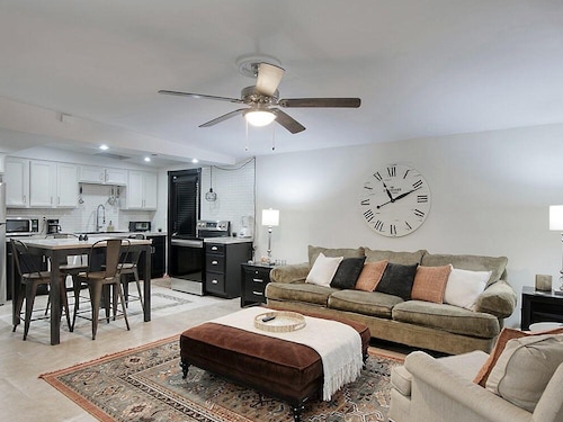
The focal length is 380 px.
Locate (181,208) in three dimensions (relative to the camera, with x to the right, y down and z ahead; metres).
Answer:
(-1.97, -0.04, 7.44)

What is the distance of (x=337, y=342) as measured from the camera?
2.65m

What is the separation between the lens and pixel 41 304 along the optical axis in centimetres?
524

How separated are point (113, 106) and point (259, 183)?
9.50ft

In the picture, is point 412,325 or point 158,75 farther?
point 412,325

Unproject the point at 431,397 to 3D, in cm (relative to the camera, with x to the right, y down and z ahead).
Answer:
(72, 90, 180)

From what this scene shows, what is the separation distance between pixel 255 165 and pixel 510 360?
5179 millimetres

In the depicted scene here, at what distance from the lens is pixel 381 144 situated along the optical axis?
4947 millimetres

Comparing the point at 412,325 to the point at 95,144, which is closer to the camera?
the point at 412,325

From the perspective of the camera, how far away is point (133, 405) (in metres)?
2.51

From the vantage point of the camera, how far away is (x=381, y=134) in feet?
14.9

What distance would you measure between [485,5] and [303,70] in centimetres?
124

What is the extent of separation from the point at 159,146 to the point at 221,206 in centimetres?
188

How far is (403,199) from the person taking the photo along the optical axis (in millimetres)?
4737

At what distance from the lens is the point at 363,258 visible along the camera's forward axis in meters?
4.58

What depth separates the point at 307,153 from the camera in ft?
18.6

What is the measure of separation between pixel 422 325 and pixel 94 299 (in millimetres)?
3260

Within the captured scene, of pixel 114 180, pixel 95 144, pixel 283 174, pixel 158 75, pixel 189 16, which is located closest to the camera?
pixel 189 16

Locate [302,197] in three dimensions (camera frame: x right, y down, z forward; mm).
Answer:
(317, -203, 5734)

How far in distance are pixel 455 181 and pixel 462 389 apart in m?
3.24

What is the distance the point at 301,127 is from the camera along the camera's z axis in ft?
10.2

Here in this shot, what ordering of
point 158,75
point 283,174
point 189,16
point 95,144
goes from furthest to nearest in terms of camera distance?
point 283,174
point 95,144
point 158,75
point 189,16

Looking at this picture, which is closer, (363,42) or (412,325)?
(363,42)
